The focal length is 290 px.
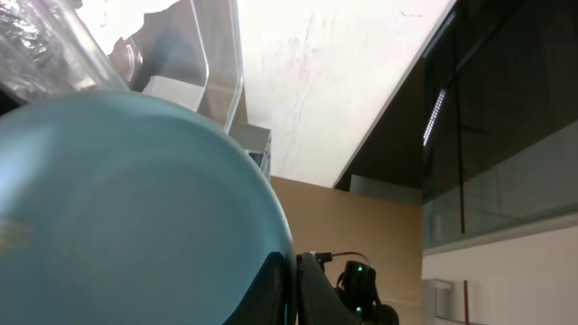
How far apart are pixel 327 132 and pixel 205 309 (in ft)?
2.609

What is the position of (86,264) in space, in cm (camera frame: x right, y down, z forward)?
(-9.1, 4.5, 12.9)

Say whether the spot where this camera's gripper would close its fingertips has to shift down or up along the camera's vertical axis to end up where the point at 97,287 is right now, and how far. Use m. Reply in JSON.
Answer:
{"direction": "down", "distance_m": 0.021}

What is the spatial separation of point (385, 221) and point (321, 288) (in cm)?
130.2

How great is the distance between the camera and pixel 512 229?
5.199 ft

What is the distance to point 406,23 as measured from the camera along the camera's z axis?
20.35 inches

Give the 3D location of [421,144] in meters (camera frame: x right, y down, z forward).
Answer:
(0.508, -0.071, 1.142)

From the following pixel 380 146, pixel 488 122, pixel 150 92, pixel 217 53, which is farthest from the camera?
pixel 488 122

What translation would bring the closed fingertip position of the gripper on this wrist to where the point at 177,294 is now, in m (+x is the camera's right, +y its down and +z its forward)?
(-0.050, 0.025, 0.034)

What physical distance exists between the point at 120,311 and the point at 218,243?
0.053 metres

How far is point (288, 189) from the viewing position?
1.284 m

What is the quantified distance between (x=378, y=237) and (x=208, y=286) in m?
1.223

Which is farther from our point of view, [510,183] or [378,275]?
[510,183]

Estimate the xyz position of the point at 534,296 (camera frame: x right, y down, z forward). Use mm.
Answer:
(1336, 734, 1596)

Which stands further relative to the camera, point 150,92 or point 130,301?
point 150,92

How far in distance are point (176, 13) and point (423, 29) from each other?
46.0 cm

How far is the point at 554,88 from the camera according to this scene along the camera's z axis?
107.1 centimetres

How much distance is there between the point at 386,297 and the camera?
115.6cm

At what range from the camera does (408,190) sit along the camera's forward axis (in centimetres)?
138.2

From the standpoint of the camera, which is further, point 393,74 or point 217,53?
point 393,74

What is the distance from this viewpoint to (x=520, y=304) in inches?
66.85

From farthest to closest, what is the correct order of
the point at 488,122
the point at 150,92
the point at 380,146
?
the point at 488,122
the point at 380,146
the point at 150,92

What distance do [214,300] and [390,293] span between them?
47.79 inches

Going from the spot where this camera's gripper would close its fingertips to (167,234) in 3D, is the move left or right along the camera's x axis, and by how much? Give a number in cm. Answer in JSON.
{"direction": "left", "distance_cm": 5.4}

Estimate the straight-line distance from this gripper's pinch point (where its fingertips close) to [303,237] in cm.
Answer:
115.0

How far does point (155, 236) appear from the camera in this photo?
0.131m

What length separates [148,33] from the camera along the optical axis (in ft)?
0.798
